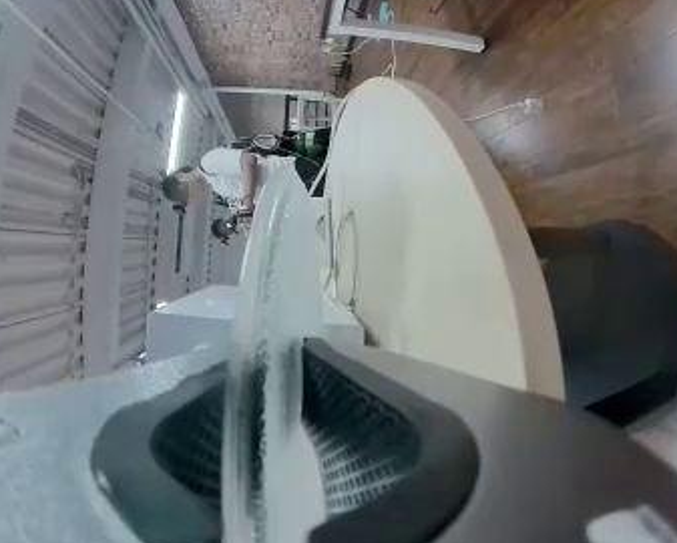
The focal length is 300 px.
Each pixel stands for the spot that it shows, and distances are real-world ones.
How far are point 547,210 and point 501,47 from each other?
2.189ft

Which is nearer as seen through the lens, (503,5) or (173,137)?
(503,5)

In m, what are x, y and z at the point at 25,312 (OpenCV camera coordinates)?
(-2.419, 0.499, 1.719)

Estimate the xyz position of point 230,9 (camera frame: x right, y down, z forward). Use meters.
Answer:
(-1.204, -2.992, 2.494)

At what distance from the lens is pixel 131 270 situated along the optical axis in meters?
3.492

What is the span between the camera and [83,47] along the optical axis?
168.2 centimetres

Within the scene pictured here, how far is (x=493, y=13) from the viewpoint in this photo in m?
0.909

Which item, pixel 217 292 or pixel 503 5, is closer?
pixel 217 292

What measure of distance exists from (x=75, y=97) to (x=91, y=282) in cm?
184.2

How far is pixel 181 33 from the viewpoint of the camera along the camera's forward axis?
277.9cm

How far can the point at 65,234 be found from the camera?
2.118 m

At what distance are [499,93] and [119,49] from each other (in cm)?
373.6

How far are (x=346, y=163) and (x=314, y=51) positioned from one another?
4.058 metres

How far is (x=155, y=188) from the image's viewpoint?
392.2 cm

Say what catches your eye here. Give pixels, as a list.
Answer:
- plate (278,250)

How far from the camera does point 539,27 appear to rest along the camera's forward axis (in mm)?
724

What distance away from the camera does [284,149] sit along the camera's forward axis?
5.443 feet

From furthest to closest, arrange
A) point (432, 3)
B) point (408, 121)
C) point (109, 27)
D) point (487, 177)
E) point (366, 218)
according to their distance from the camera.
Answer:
point (109, 27)
point (432, 3)
point (366, 218)
point (408, 121)
point (487, 177)
